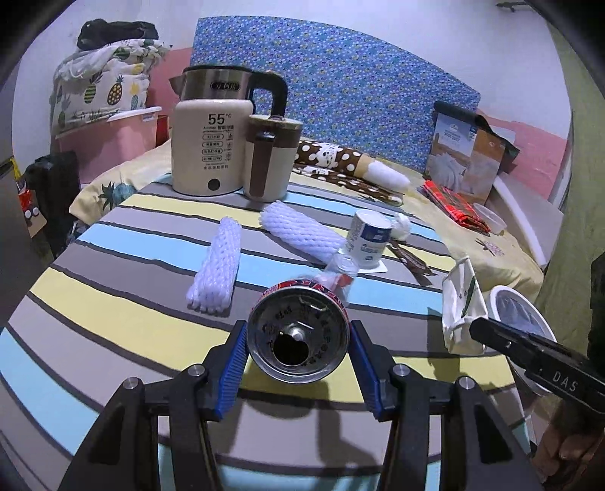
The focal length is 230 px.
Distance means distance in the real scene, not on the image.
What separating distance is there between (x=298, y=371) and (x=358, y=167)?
74.3 centimetres

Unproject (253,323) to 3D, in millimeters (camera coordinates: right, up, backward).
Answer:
(-21, -27, -104)

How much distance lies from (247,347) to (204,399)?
0.042 meters

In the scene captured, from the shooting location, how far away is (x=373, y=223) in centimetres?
24.7

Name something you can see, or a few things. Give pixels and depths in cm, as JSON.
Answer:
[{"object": "red drink can", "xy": [299, 337], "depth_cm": 10.0}, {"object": "kettle", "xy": [212, 151], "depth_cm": 30.2}, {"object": "striped table", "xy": [113, 278], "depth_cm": 17.7}]

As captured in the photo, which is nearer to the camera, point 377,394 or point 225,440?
point 377,394

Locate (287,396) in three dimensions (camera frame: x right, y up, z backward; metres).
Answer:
(-0.009, -0.090, -0.142)

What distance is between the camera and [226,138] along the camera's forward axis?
300 mm

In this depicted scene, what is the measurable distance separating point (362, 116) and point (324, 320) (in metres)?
1.470

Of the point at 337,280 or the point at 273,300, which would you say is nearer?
the point at 273,300

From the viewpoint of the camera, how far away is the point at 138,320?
0.508ft

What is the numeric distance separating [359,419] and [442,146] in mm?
1522

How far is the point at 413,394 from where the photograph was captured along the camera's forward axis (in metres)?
0.061

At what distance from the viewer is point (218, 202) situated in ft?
1.091

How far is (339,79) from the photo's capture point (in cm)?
103.0

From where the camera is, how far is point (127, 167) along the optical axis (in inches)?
21.17

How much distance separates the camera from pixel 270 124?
282 mm

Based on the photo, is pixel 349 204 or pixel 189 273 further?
pixel 349 204
